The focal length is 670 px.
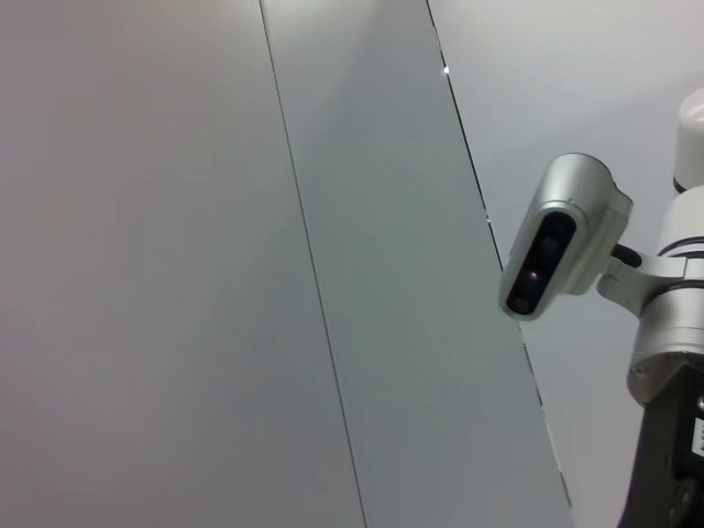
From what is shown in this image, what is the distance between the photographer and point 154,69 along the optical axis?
0.584m

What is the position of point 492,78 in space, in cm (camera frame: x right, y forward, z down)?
(21.5, 98.3, -27.5)

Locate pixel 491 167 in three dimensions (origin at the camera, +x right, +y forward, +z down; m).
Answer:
(0.213, 0.979, -0.145)

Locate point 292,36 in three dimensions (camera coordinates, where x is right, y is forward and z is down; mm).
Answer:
(-59, 761, -260)

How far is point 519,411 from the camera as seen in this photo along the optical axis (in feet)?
2.838

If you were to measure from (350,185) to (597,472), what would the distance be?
0.495m

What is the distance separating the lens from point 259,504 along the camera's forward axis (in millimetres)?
512

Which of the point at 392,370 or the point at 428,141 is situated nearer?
the point at 392,370

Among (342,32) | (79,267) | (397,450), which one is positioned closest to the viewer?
(79,267)

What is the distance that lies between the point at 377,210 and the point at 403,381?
0.200 m

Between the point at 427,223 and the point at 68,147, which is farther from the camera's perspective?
the point at 427,223

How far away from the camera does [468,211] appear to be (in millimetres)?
939

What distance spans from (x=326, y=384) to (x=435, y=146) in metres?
0.442

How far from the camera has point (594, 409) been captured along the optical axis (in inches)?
34.65

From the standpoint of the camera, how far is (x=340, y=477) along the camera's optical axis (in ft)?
1.918

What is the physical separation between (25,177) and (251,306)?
202mm

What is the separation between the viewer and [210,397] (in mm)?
511

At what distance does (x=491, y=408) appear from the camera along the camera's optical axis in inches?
31.94

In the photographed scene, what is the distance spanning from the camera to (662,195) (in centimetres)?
82.3

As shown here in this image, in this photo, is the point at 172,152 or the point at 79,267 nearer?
the point at 79,267

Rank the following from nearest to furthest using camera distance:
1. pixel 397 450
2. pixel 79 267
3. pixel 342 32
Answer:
pixel 79 267
pixel 397 450
pixel 342 32

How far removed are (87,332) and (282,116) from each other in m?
0.332
